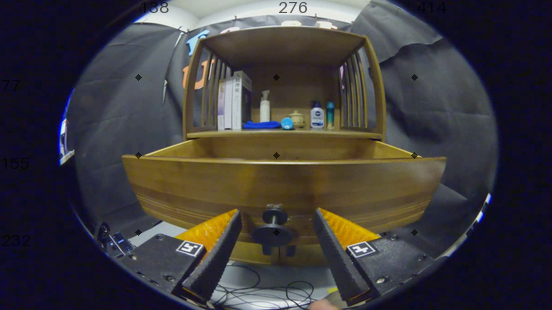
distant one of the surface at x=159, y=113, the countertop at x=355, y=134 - The surface at x=159, y=113.
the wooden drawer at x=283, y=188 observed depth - 14 cm.
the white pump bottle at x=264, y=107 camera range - 61 cm.
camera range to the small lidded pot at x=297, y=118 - 58 cm.
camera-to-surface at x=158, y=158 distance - 14 cm.
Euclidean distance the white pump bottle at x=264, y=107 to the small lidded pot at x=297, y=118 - 15 cm.
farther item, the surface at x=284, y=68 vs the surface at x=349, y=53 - The surface at x=284, y=68.
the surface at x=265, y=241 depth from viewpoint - 11 cm.
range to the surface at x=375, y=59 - 25 cm.
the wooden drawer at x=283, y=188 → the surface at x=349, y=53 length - 63 cm.
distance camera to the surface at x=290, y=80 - 61 cm.
